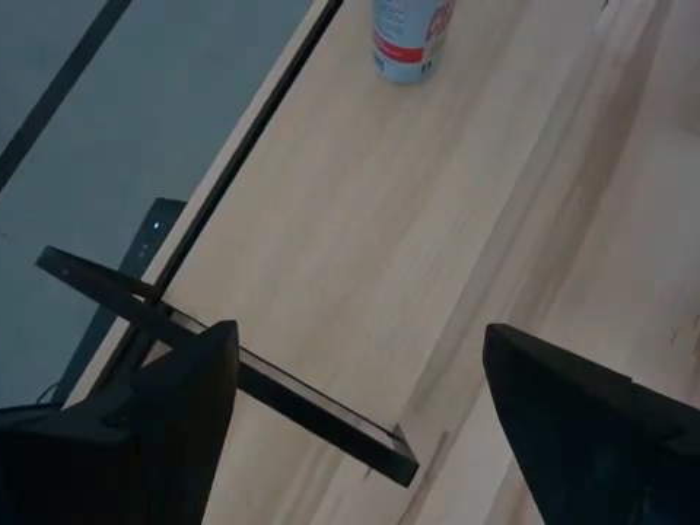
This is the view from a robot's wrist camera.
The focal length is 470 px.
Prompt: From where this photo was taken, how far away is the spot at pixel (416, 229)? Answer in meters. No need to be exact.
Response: Its depth is about 0.36 meters.

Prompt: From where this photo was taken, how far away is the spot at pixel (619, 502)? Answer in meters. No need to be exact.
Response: Its depth is about 0.07 meters.

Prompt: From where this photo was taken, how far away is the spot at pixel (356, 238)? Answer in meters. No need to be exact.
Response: Its depth is about 0.35 meters.

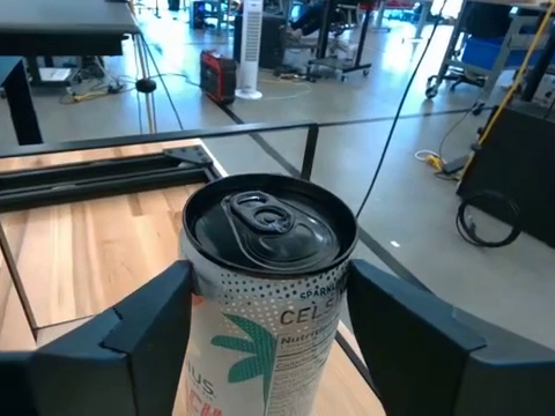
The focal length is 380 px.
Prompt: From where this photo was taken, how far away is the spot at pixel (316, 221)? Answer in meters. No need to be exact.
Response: Its depth is about 0.12 meters.

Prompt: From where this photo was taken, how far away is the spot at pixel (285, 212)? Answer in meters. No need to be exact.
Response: Its depth is about 0.12 meters.

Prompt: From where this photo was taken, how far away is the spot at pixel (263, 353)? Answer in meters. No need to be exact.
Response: Its depth is about 0.10 meters.

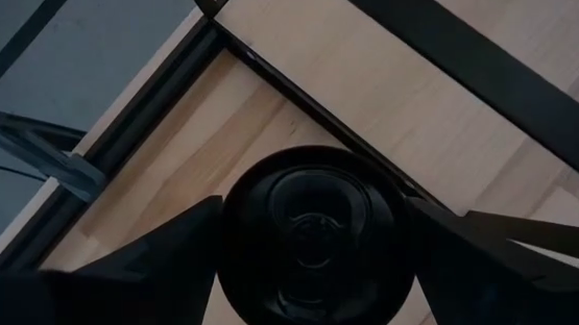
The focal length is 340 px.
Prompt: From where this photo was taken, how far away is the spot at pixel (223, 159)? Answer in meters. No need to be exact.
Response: Its depth is about 0.25 meters.

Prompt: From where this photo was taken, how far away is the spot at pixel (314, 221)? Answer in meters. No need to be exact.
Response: Its depth is about 0.09 meters.

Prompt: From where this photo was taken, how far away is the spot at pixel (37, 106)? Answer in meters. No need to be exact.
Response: Its depth is about 1.20 meters.

